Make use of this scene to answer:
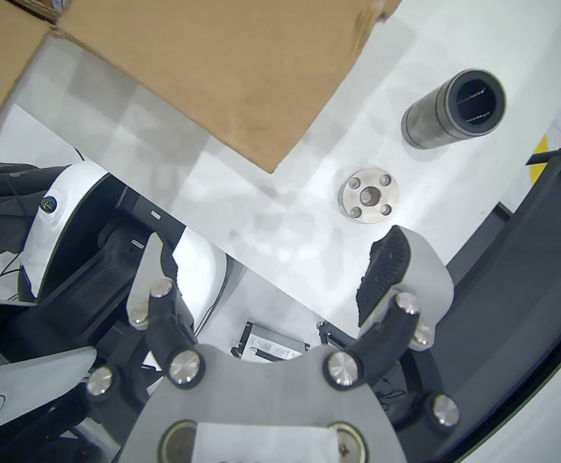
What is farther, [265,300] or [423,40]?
[265,300]

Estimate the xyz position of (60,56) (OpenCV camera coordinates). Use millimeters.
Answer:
(-279, -225, 244)

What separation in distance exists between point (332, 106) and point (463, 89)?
0.114 metres

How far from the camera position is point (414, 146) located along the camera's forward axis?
213 mm

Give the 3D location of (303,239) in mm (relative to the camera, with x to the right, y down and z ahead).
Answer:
(37, 16, 250)

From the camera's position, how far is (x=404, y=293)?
72 millimetres

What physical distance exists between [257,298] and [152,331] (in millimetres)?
904

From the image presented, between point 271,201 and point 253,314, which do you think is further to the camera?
point 253,314

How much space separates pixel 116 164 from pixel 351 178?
291mm

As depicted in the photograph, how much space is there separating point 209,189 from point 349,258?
188 mm

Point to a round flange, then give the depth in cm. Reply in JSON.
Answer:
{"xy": [370, 196], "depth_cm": 22.9}

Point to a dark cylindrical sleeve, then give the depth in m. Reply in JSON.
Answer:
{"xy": [453, 109], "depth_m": 0.146}

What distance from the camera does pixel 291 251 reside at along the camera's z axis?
0.255 meters

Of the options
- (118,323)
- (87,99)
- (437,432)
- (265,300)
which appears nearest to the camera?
(437,432)

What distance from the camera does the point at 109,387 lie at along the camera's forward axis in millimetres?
61

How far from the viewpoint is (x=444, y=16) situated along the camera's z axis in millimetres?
190

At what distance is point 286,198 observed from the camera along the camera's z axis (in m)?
0.245

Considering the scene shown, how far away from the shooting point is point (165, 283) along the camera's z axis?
0.086 metres

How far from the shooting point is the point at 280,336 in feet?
2.987
